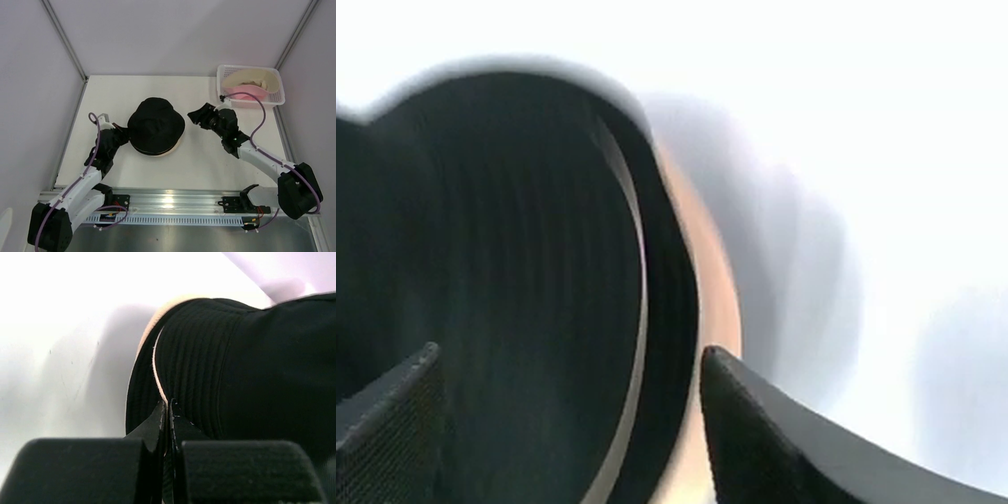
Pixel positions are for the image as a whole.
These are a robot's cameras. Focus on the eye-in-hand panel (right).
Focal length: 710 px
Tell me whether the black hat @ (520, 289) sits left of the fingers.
yes
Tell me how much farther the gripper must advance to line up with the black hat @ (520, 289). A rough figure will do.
8 cm
